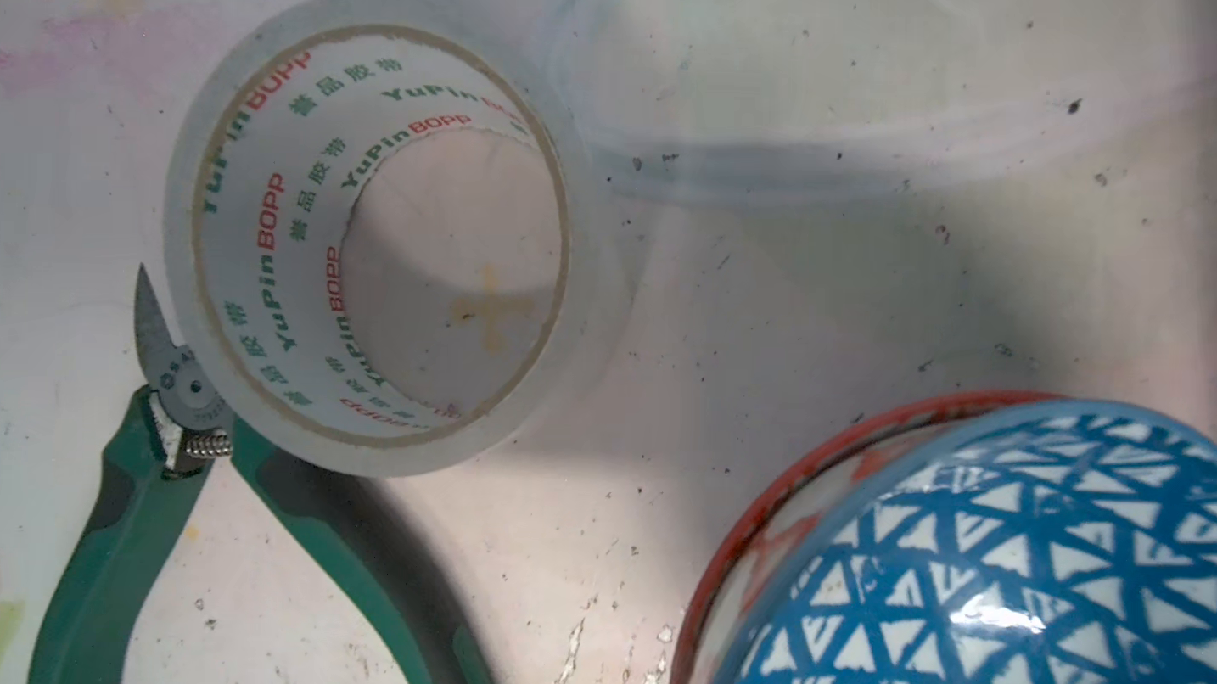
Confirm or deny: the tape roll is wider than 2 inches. yes
